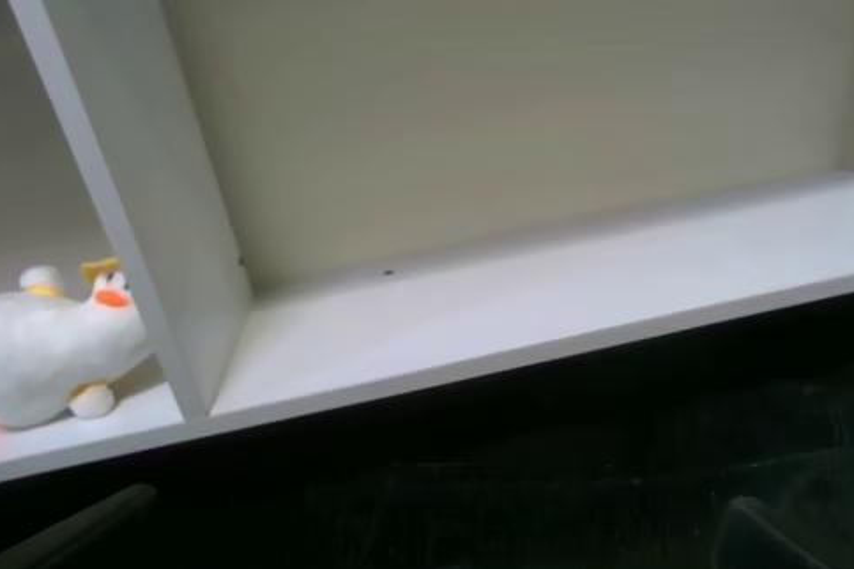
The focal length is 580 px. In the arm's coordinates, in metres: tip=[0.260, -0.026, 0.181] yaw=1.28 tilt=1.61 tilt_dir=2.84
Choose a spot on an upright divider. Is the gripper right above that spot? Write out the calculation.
Upright divider: at (147, 197)
Spot straight below the gripper: below the picture
Gap right in the picture ≈ -0.149 m
Gap up in the picture ≈ 0.210 m
Picture right, in the arm's axes = (cos(yaw), sin(yaw)) = (cos(1.28), sin(1.28)) = (0.287, 0.958)
Picture up, in the arm's axes = (-sin(yaw), cos(yaw)) = (-0.958, 0.287)
Move = gap right × picture right + gap up × picture up = -0.149 × (0.287, 0.958) + 0.210 × (-0.958, 0.287) = (-0.244, -0.082) m
New position = tip + move = (0.260, -0.026) + (-0.244, -0.082) = (0.016, -0.108) m
Length of the move = √((-0.244)² + (-0.082)²) = 0.257 m
Lined up (within 0.02 m)? 0.257 ≥ 0.02, so no
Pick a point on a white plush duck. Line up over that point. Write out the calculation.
White plush duck: at (41, 356)
Spot straight below the gripper: below the picture
Gap right in the picture ≈ -0.231 m
Gap up in the picture ≈ 0.189 m
Picture right, in the arm's axes = (cos(yaw), sin(yaw)) = (cos(1.28), sin(1.28)) = (0.287, 0.958)
Picture up, in the arm's axes = (-sin(yaw), cos(yaw)) = (-0.958, 0.287)
Move = gap right × picture right + gap up × picture up = -0.231 × (0.287, 0.958) + 0.189 × (-0.958, 0.287) = (-0.247, -0.167) m
New position = tip + move = (0.260, -0.026) + (-0.247, -0.167) = (0.013, -0.193) m
Length of the move = √((-0.247)² + (-0.167)²) = 0.298 m
Already lined up (within 0.02 m)? 0.298 ≥ 0.02, so no
